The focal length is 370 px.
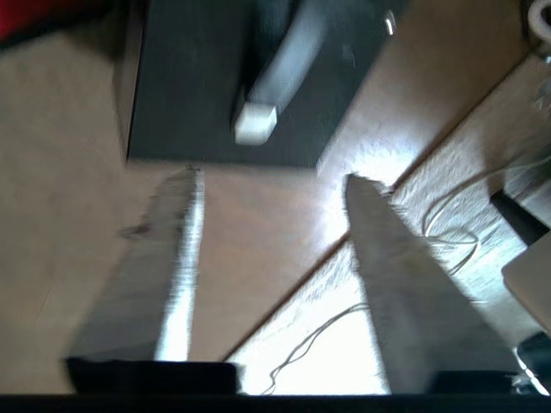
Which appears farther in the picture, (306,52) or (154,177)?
(154,177)

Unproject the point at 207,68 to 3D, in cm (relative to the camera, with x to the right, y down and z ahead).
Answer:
(-4.3, -8.7, 23.0)

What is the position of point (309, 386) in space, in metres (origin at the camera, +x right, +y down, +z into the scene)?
(0.106, 0.583, 1.198)

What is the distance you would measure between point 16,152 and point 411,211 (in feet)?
2.099

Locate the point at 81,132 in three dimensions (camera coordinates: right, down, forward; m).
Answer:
(-0.201, -0.076, 0.364)

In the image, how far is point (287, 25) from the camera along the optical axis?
217 millimetres

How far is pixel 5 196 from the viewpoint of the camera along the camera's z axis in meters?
0.376

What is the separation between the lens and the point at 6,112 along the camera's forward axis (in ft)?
1.050

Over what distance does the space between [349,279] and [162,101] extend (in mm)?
672

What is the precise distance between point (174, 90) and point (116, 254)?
0.350m

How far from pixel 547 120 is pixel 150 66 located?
0.701m

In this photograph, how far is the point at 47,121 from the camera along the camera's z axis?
0.342 meters

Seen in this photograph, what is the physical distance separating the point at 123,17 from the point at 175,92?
13.7 cm

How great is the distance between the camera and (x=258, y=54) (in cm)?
23.5

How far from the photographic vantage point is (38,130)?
0.344 meters

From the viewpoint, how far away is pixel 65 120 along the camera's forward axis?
348 millimetres

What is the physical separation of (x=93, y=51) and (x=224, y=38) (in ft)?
0.549

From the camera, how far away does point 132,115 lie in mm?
228

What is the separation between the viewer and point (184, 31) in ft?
0.687
